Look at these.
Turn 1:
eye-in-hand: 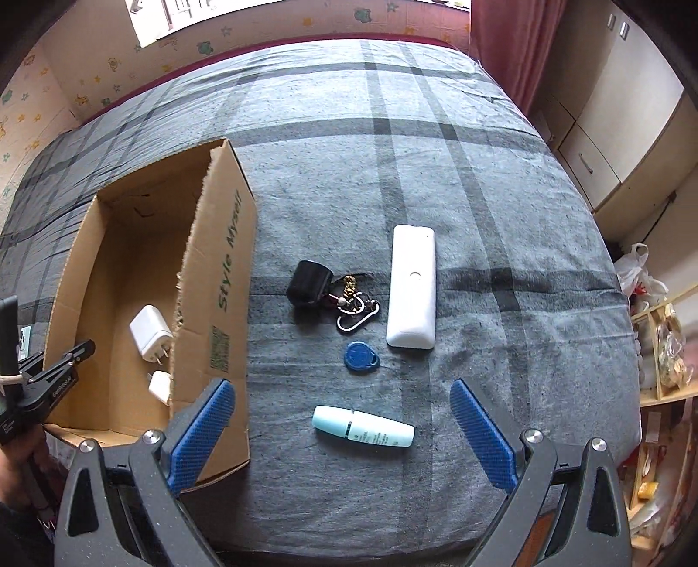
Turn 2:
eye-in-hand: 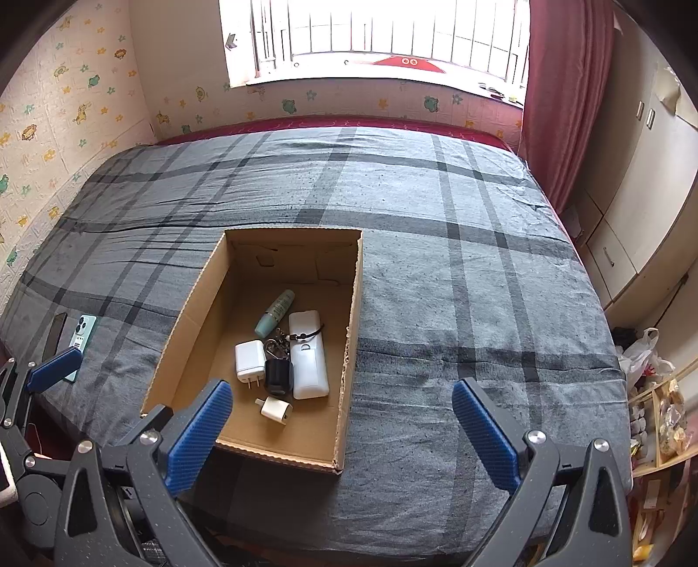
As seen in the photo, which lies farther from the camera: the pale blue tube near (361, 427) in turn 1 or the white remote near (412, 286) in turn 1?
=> The white remote is deeper.
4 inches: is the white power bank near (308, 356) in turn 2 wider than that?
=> no
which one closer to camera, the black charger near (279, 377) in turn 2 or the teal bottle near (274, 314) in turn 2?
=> The black charger, by the look of it.
